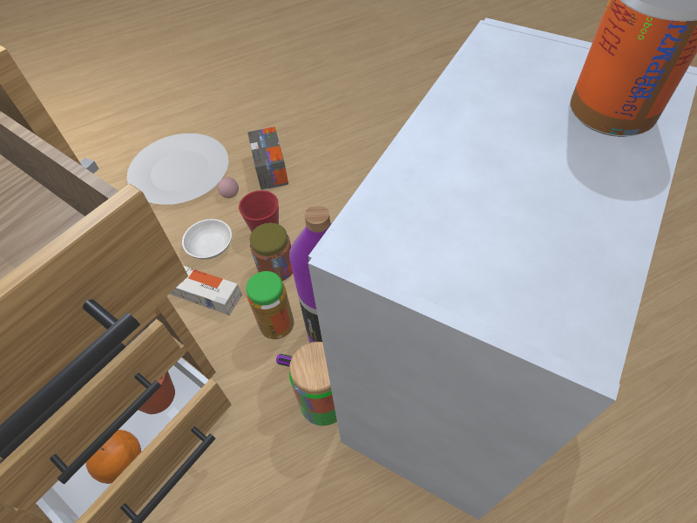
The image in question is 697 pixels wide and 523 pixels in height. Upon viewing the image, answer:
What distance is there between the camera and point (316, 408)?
69.2 cm

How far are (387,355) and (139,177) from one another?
0.857 m

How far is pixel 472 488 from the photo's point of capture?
583mm

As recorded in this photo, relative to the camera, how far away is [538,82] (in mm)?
478

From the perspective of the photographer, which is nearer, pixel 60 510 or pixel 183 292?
pixel 60 510

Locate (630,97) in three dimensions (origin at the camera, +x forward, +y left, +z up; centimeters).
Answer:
(39.4, -22.4, 13.0)

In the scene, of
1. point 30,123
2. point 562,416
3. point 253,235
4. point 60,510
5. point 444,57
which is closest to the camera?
point 562,416

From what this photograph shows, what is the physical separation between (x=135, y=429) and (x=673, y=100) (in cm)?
79.4

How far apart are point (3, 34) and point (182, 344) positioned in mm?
1336

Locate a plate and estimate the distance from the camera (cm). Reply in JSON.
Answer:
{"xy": [179, 168], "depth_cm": 109.6}

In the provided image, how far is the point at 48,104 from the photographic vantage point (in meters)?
1.256

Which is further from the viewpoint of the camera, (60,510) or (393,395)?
(60,510)

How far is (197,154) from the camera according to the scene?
1120 millimetres

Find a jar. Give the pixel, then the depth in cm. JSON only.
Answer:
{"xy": [270, 304], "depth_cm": 76.0}

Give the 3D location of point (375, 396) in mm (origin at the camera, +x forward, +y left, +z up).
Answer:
(511, -27, -139)

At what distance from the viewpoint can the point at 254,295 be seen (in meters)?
0.751

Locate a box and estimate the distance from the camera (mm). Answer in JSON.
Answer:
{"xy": [267, 158], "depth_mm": 1011}

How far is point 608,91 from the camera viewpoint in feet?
1.313

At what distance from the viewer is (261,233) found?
86.1 cm

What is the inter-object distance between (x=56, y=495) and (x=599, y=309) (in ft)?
2.413
